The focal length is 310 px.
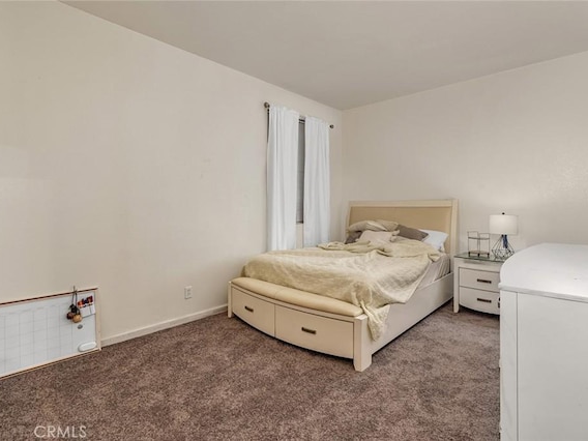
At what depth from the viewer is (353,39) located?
102 inches

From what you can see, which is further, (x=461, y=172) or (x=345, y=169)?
(x=345, y=169)

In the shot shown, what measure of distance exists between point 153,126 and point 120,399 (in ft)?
6.53

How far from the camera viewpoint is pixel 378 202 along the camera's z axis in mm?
4246

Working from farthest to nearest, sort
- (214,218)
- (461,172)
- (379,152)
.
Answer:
(379,152) > (461,172) > (214,218)

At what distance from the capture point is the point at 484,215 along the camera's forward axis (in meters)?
3.47

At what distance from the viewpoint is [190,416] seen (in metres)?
1.51

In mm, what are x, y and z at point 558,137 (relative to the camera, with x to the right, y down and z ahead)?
(2540, -802, 3037)

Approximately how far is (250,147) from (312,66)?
1.02m

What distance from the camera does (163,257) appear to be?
8.60ft

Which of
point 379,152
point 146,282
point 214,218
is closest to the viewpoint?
point 146,282

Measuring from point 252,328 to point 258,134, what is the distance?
2023 mm

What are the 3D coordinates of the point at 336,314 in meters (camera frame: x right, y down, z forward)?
(0.28, 0.62, 2.04)

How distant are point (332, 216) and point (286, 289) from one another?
7.41 ft

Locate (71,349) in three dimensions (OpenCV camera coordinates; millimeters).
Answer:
(-1547, 897, 2080)

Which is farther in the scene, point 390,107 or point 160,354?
point 390,107

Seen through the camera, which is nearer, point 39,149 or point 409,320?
point 39,149

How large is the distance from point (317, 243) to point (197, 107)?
2210mm

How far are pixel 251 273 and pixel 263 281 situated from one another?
192 millimetres

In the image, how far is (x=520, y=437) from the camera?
93 centimetres

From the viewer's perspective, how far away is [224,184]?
3.05 m

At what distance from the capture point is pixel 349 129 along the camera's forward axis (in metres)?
4.57

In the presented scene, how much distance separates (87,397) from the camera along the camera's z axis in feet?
5.40
